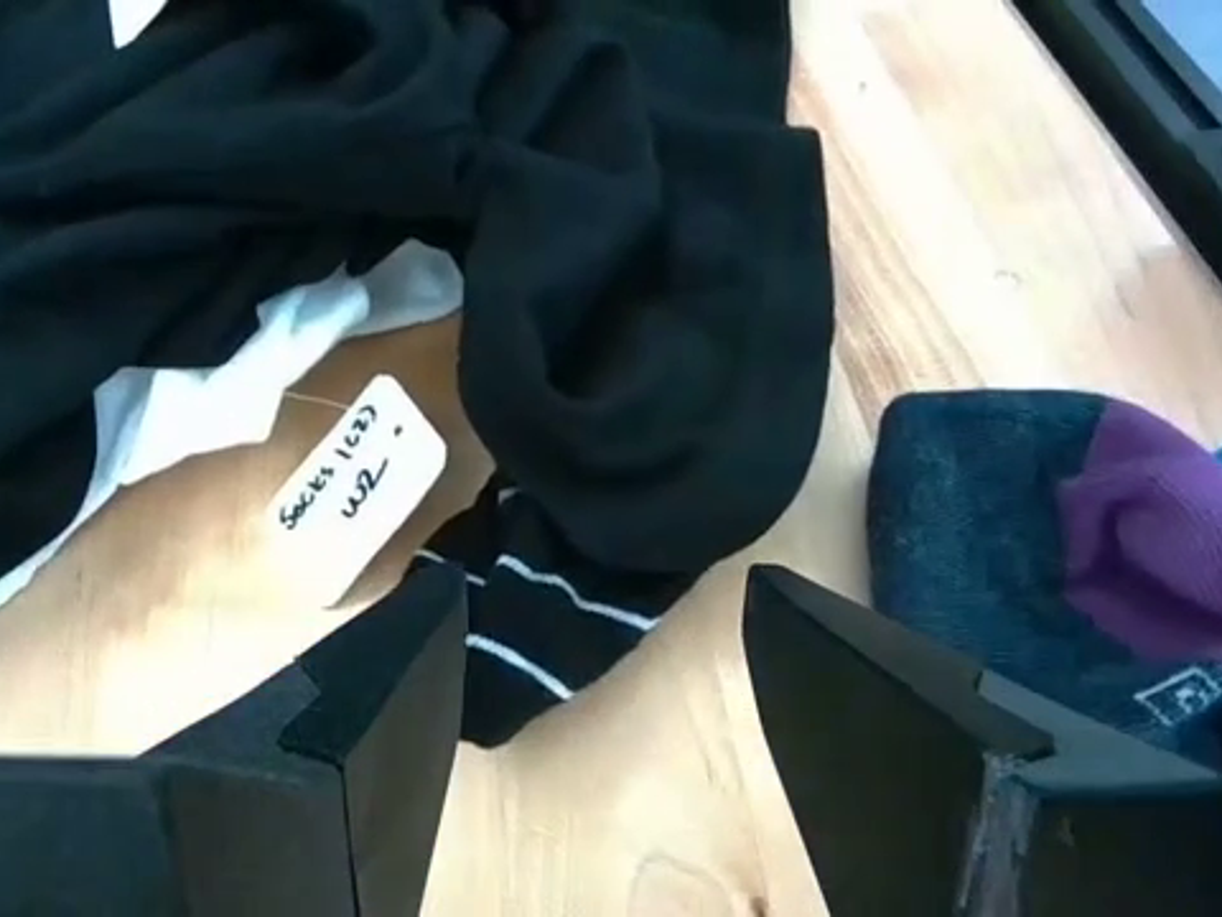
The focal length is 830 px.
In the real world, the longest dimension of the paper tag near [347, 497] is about 2.0 in.
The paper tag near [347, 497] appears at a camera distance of 7.9 in.
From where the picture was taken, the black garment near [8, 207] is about 7.7 in away.
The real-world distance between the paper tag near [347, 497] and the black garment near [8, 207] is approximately 4.2 in.
